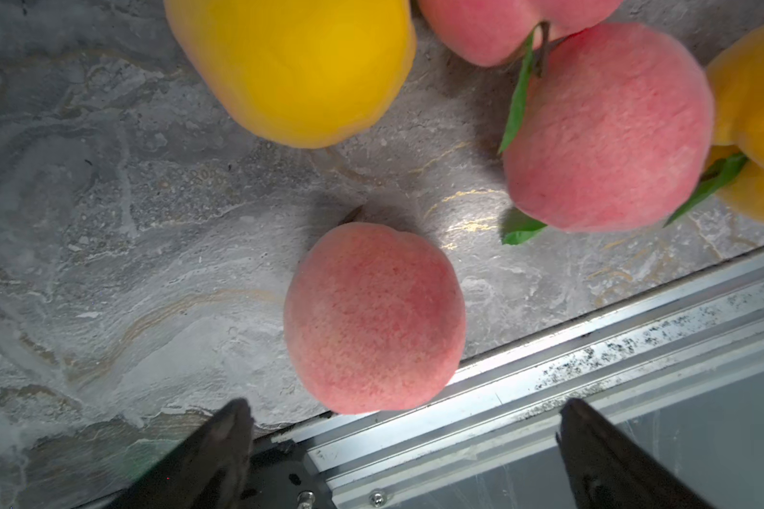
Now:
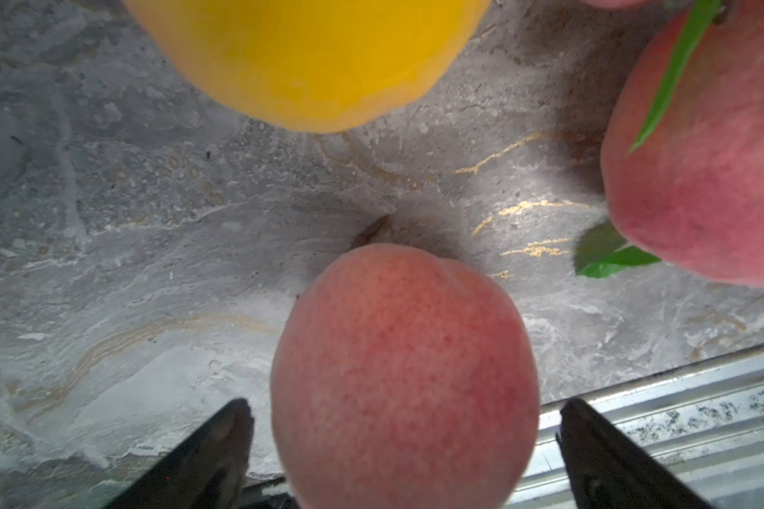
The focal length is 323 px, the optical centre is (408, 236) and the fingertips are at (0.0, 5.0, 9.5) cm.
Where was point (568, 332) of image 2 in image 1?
[502, 289]
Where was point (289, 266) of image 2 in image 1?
[290, 247]
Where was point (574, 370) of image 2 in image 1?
[510, 319]
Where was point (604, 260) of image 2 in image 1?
[516, 229]
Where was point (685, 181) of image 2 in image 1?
[532, 168]
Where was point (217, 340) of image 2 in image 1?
[234, 310]
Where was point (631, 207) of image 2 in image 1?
[514, 188]
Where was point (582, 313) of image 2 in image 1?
[511, 273]
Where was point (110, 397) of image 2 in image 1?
[148, 363]
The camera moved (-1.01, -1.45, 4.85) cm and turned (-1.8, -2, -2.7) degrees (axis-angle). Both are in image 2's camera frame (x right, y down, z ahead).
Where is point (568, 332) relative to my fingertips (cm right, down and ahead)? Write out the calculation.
Same point in image 1: (502, 289)
Lens distortion: small
With the camera's turn undone = (502, 289) rotated by (1.8, 2, 2.7) degrees = (511, 284)
Parallax in x = 511 − 568 = -57 px
Pixels from centre = 511 − 408 = 103 px
Depth = (focal length × move right − pixels from centre × move ahead) / parallax = (323 × (-1.01) − 103 × 4.85) / (-57) = (-326.23 − 499.55) / (-57) = -825.78 / (-57) = 14.5 cm
Right of the camera ≈ 7.2 cm
Down from the camera ≈ 4.0 cm
From the fingertips = (right, down, depth) − fingertips = (7.2, 4.0, 14.5) − (0.0, 5.0, 9.5) = (7.2, -1.0, 5.0) cm
Would closing now pinch that exact spot? no
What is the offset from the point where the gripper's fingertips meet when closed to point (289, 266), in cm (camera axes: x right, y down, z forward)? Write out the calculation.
Same point in image 1: (290, 247)
Lens distortion: small
With the camera's turn undone = (290, 247) rotated by (1.8, 2, 2.7) degrees = (303, 232)
Parallax in y = 232 − 266 = -34 px
Pixels from centre = 232 − 236 = -4 px
Depth = (focal length × move down − pixels from centre × move ahead) / parallax = (323 × (-1.45) − (-4) × 4.85) / (-34) = (-468.35 − (-19.4)) / (-34) = -448.95 / (-34) = 13.2 cm
Right of the camera = (x − centre x) × depth / focal length = (289 − 408) × 13.2 / 323 = -4.9 cm
Down from the camera = (y − centre y) × depth / focal length = (266 − 236) × 13.2 / 323 = 1.2 cm
From the fingertips = (right, down, depth) − fingertips = (-4.9, 1.2, 13.2) − (0.0, 5.0, 9.5) = (-4.9, -3.8, 3.7) cm
Would closing now pinch that exact spot? no
